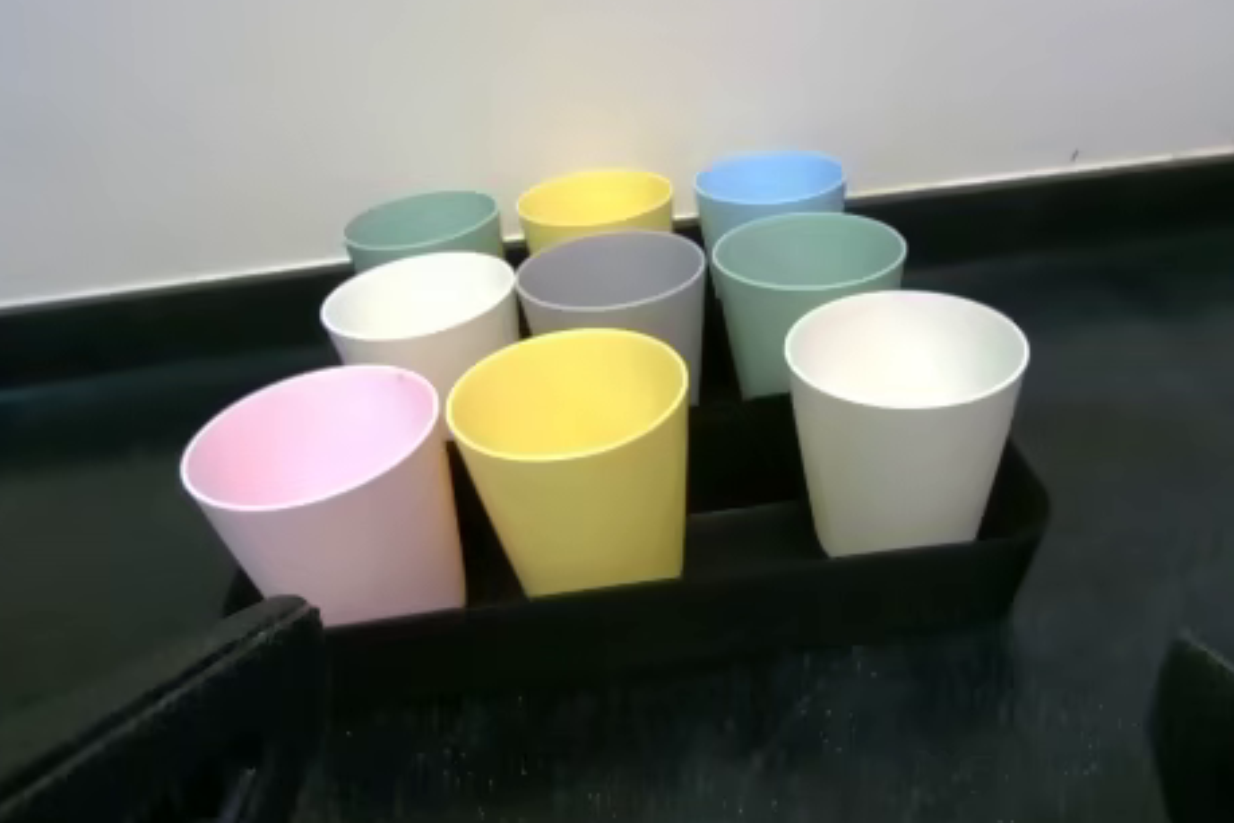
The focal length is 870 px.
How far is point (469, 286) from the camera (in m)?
0.38
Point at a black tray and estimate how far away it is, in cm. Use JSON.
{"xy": [762, 598], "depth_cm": 27.4}
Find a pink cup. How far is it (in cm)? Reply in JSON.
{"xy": [315, 469], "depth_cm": 29.8}
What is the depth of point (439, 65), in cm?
43.2
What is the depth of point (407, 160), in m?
0.46
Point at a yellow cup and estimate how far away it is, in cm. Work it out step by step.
Location: (571, 402)
Edge pixels: (558, 335), (594, 585)
Apparent size = sqrt((594 - 558)**2 + (585 - 335)**2) = 253 px
Actual size ~ 8.5 cm
Depth = focal length * actual size / apparent size = 870 * 8.5 / 253 = 29.2 cm
